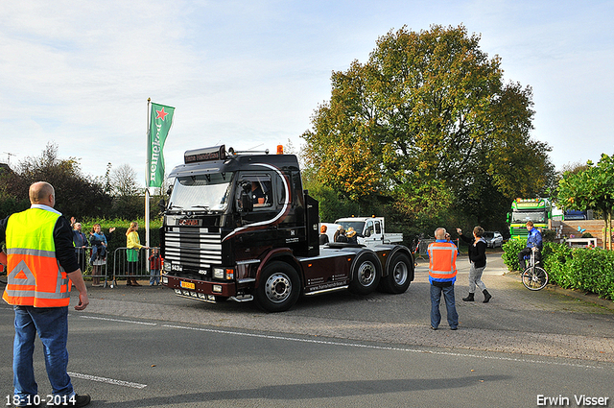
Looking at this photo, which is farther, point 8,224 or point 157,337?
point 157,337

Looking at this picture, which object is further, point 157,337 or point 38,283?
point 157,337

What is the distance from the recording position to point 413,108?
30031 mm

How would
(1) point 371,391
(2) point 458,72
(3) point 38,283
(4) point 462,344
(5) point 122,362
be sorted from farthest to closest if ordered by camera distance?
(2) point 458,72 → (4) point 462,344 → (5) point 122,362 → (1) point 371,391 → (3) point 38,283

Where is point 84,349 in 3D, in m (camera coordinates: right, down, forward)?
(-3.06, 2.01, 6.63)

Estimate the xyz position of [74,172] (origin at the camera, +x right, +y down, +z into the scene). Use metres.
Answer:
(-14.23, -1.94, 29.39)

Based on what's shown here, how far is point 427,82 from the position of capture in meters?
29.9

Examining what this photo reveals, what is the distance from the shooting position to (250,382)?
5.29m

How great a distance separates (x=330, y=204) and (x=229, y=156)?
18.7m

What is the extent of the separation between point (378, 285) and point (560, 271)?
515 centimetres

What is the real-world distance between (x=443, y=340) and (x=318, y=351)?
85.6 inches

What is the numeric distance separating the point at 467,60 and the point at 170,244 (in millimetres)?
25370

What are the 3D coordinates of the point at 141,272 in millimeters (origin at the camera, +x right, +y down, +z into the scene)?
(-5079, 2091, 14750)

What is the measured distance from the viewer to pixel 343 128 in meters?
32.2

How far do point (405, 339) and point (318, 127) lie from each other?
87.3 ft

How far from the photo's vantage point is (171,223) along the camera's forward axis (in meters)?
10.3

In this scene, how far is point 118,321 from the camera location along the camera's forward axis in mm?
8836

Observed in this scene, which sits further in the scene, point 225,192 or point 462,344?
point 225,192

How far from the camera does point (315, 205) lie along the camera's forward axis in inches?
422

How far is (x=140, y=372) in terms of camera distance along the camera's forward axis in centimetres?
557

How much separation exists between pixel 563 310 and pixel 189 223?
828cm

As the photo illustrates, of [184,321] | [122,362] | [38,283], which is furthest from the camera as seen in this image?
[184,321]

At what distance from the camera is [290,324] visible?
885cm
